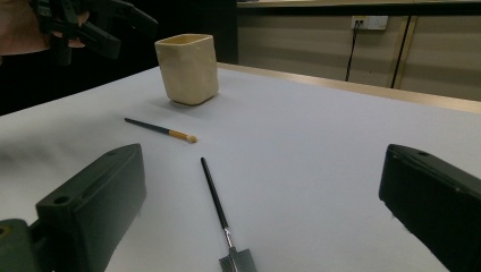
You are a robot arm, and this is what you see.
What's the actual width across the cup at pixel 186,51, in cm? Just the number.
9.9

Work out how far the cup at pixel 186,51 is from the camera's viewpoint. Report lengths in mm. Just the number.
394

